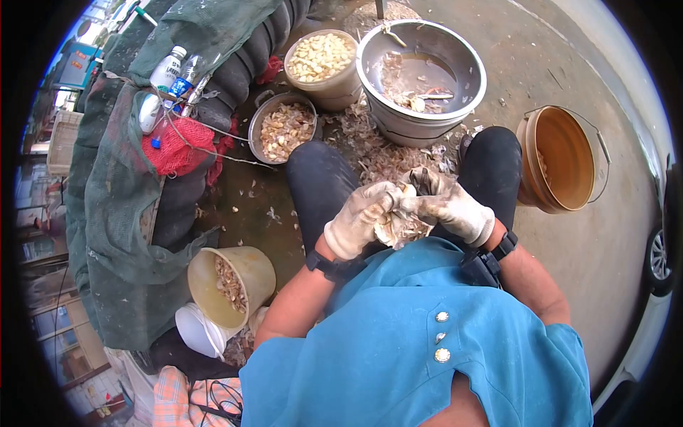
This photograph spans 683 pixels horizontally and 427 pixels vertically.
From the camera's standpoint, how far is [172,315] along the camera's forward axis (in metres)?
0.609

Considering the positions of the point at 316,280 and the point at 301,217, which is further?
the point at 301,217

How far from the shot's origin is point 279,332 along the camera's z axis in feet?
0.956

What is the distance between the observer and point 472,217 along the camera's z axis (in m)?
0.250

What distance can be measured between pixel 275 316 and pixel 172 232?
22.00 inches

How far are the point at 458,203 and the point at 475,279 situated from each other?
113 millimetres

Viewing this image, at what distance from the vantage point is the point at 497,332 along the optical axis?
167mm

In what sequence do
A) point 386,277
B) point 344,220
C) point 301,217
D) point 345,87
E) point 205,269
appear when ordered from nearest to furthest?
point 344,220
point 386,277
point 301,217
point 345,87
point 205,269

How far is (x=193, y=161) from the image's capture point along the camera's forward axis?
0.417 meters

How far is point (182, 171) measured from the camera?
418 mm

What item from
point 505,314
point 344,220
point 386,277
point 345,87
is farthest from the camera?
point 345,87

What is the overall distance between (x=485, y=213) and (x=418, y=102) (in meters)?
0.357

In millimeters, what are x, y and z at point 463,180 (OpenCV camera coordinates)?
(240, -79, 406)

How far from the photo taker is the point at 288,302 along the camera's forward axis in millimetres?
306

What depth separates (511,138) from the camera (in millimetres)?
308

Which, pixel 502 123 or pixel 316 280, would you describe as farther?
pixel 502 123

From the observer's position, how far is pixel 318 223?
0.400 meters

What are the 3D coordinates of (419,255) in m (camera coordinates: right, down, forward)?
(0.113, 0.061, 0.334)

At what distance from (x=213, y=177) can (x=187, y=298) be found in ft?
1.856

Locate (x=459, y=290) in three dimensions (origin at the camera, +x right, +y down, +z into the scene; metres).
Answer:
(0.141, 0.093, 0.242)

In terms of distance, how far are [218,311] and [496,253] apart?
97.5 cm

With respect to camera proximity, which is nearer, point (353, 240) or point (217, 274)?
point (353, 240)

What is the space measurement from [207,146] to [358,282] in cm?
43.9
